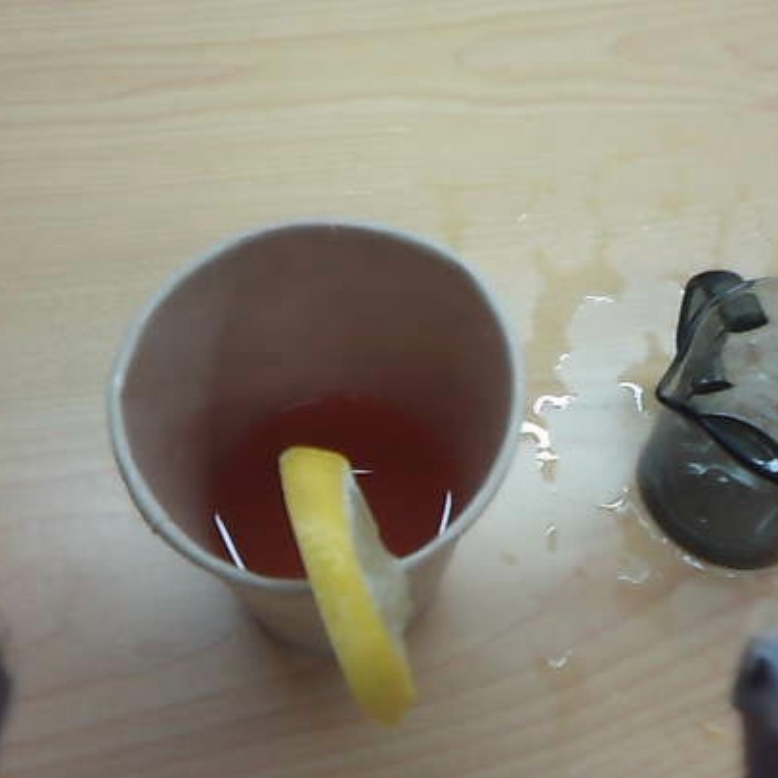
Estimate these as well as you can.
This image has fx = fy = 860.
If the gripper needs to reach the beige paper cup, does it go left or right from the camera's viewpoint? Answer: left
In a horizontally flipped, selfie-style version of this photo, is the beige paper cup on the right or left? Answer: right
